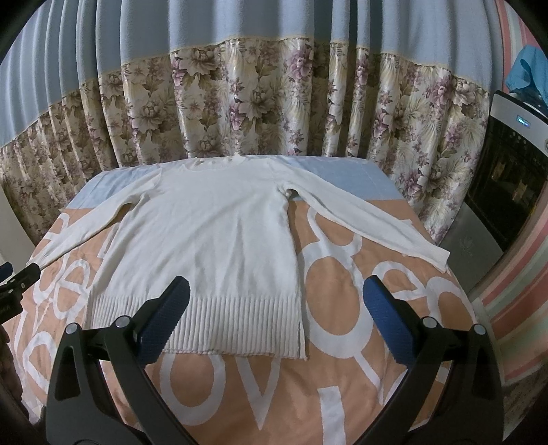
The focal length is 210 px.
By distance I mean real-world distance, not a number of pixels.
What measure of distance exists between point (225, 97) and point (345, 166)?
1.671ft

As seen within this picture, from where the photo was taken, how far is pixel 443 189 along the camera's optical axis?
26.83 inches

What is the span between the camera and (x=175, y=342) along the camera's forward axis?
221mm

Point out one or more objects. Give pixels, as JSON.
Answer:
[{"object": "appliance", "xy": [507, 192]}]

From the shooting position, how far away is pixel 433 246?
340 millimetres

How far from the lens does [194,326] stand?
24.3 centimetres

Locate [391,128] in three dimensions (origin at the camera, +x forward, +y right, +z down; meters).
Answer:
(0.677, 0.455, -0.350)

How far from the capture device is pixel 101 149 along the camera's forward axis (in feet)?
2.262

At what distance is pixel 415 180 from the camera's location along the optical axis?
68.4cm

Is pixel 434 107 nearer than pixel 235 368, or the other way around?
pixel 235 368

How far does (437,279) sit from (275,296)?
0.964 ft

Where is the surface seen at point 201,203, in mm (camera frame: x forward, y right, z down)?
(450, -161, -34)

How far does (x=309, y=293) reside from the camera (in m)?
0.292

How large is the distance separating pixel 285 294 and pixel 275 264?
5.4 centimetres

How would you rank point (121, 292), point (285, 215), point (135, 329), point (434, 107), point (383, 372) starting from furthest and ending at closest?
point (434, 107) > point (285, 215) > point (121, 292) > point (383, 372) > point (135, 329)

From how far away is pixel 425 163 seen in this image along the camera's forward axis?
615mm

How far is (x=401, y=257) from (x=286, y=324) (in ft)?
0.792

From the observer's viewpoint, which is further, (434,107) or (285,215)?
(434,107)
